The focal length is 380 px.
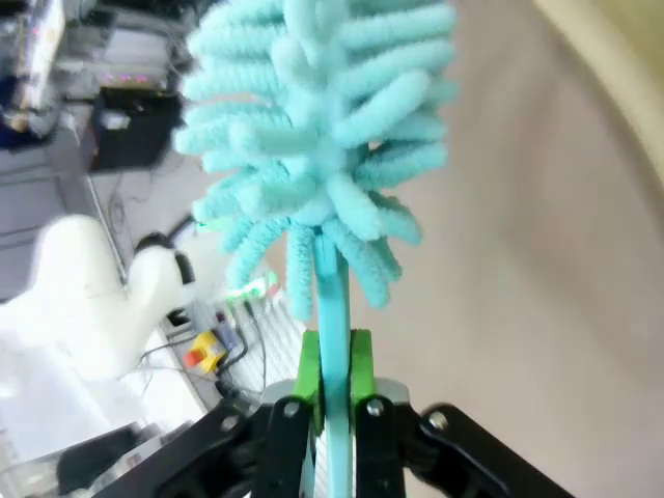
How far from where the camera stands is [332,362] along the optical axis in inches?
4.70

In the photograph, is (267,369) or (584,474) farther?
(267,369)

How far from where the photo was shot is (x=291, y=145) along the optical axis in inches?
3.53

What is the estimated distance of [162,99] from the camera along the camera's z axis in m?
1.838

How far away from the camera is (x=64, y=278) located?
0.432m

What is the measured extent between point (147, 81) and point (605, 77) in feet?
7.282

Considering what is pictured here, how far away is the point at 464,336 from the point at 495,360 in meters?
0.046

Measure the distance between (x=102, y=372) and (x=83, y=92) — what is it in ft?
6.855

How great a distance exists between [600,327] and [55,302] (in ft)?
2.276

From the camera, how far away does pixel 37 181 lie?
2520mm

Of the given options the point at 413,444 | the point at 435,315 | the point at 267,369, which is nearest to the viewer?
the point at 413,444

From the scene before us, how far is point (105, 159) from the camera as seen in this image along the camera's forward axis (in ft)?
5.814

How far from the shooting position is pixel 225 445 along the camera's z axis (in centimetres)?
8.6

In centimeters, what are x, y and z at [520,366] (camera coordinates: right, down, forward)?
(20.9, 12.2, 36.7)

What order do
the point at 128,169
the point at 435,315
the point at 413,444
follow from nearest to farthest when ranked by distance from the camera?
1. the point at 413,444
2. the point at 435,315
3. the point at 128,169

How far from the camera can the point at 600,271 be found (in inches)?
11.80

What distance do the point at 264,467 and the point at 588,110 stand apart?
1.225 ft

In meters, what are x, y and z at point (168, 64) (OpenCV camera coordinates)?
(-0.965, -1.134, 1.865)

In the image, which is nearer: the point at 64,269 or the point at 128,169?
the point at 64,269

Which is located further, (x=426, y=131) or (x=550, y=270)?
(x=550, y=270)

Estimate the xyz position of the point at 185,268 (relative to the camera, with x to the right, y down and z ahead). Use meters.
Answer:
(-0.243, 0.019, 0.587)

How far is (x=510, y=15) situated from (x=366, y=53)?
0.326m

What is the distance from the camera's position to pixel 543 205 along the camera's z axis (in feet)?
1.056
